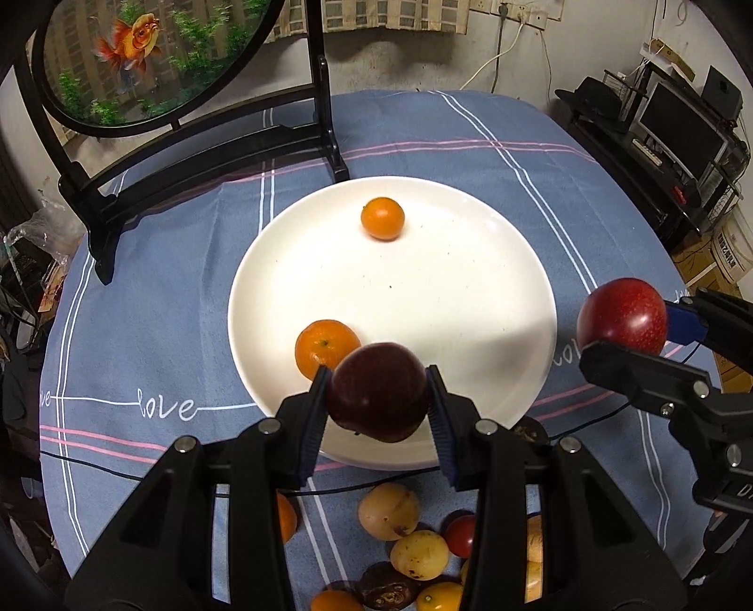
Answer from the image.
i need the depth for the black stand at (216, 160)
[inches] 11 in from the camera.
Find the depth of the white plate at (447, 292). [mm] That's 237 mm.
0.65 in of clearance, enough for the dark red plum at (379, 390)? no
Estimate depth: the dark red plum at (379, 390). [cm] 9 cm or so.
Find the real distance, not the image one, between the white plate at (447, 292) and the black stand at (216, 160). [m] Straight line: 0.30 m.
